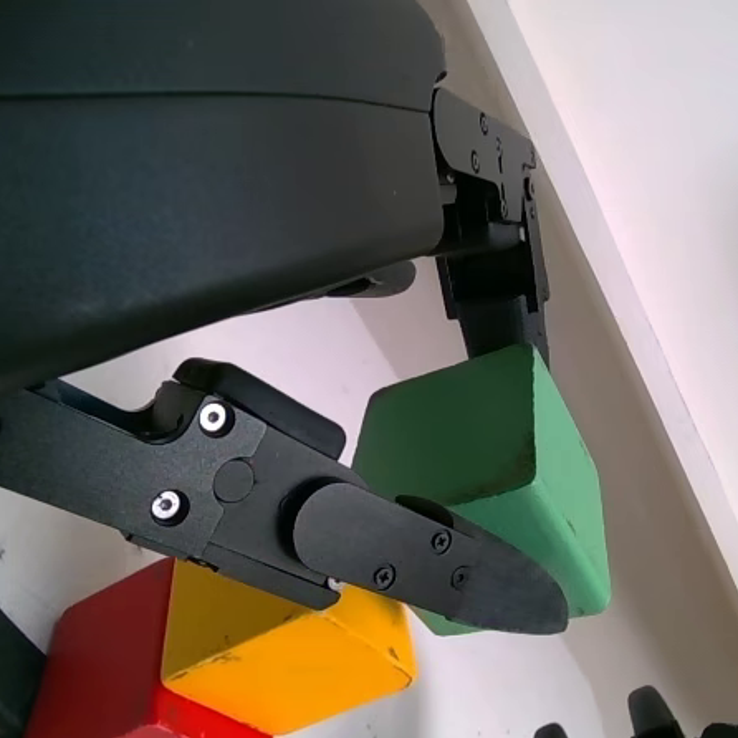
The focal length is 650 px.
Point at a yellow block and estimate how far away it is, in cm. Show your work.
Pixel: (280, 666)
Edge pixels: (165, 639), (414, 676)
Span in pixels = sqrt((414 - 165)^2 + (676 - 639)^2) = 252 px
True span: about 6.2 cm
Distance from the camera = focal length * true span / span in pixels = 650 * 6.2 / 252 = 16.0 cm
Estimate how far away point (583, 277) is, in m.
0.61
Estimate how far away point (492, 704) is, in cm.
49.3
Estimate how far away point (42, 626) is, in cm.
18.3
